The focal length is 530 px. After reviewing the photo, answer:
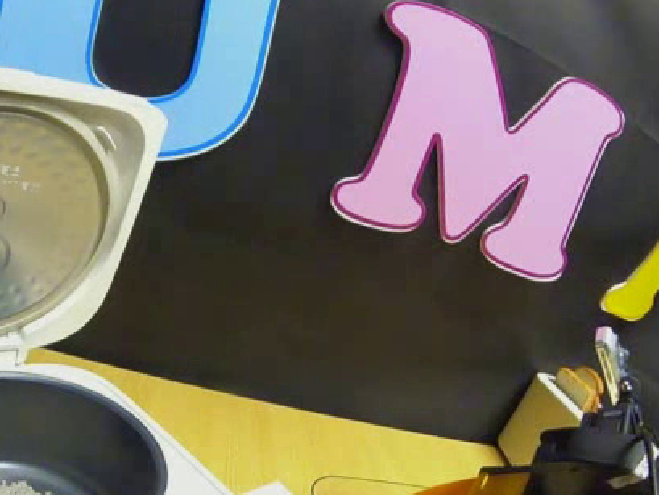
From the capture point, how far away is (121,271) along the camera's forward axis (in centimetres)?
57.9

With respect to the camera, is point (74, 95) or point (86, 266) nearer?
point (74, 95)

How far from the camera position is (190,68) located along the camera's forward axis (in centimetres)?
49.7

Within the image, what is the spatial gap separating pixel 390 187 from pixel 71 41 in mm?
381

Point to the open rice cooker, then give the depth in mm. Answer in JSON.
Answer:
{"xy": [16, 494], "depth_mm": 312}

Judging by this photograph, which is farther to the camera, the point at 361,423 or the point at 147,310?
the point at 361,423

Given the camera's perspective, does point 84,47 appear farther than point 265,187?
No

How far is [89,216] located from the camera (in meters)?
0.36

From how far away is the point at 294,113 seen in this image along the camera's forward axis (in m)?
0.54

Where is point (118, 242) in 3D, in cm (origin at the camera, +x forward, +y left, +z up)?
(38.8, 16.7, 0.7)

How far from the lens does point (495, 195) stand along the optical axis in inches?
23.95

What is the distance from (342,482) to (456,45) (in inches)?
23.07

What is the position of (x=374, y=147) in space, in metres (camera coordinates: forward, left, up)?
(0.566, -0.056, 0.122)

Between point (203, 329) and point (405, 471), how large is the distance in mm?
365

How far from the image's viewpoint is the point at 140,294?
1.967 ft

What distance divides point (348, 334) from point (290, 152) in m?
0.28

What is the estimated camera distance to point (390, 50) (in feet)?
1.74

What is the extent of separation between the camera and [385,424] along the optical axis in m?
0.76
